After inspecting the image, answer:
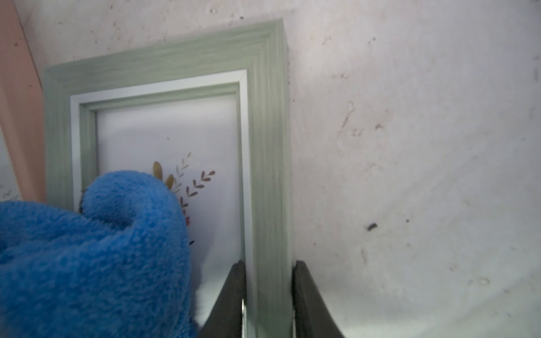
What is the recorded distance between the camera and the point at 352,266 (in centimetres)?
9.5

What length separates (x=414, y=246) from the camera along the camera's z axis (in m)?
0.088

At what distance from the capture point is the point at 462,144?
0.274ft

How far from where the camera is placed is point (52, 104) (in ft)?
0.365

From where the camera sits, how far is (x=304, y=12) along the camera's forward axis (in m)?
0.096

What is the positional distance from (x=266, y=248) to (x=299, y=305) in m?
0.025

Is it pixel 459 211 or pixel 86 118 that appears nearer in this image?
pixel 459 211

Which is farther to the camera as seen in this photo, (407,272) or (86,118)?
(86,118)

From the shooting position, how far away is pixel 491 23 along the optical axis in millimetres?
80

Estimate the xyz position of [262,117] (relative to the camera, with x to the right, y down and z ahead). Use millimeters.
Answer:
(-2, -21, 88)

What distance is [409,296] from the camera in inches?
3.52

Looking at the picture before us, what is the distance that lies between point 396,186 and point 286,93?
0.218 feet

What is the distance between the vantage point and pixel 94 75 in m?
0.104

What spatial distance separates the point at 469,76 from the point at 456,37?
0.017m

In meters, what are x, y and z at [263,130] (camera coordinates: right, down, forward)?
(-0.002, -0.016, 0.088)

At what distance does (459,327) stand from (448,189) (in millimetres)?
58
